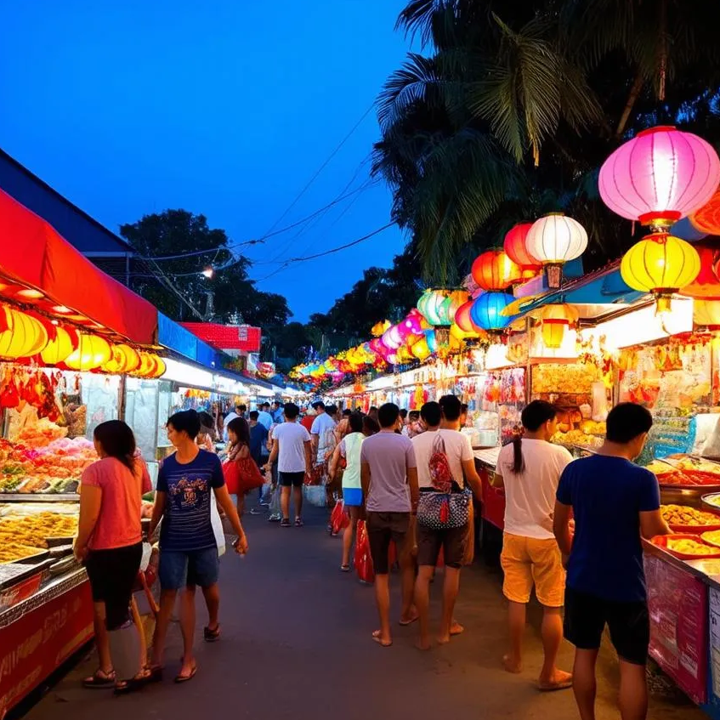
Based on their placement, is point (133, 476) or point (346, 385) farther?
point (346, 385)

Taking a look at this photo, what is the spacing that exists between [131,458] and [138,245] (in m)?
35.5

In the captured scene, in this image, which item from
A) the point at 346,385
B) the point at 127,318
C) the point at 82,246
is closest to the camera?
the point at 127,318

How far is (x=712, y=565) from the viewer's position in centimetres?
392

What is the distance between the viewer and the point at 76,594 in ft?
16.7

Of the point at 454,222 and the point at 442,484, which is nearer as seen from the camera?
the point at 442,484

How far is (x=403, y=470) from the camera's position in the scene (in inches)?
221

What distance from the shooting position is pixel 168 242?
1471 inches

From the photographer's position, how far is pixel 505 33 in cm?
934

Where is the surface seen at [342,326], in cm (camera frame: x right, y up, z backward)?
(-98, 195, -3983)

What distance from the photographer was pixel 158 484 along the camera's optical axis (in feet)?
16.1

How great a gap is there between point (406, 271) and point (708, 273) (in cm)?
2196

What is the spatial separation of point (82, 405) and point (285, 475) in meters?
3.55

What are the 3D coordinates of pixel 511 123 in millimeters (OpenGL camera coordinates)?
(2040, 3178, -9038)

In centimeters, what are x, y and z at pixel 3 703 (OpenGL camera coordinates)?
(-198, -192, -380)

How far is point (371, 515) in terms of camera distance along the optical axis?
5.64m

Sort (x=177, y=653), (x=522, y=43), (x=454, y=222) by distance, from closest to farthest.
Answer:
1. (x=177, y=653)
2. (x=522, y=43)
3. (x=454, y=222)

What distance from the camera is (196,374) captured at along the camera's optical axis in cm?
1543

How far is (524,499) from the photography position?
4.73 metres

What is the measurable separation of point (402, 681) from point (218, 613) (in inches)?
88.2

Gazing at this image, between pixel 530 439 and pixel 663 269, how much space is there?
1.73 m

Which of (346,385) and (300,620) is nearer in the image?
(300,620)

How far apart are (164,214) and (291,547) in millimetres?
33082
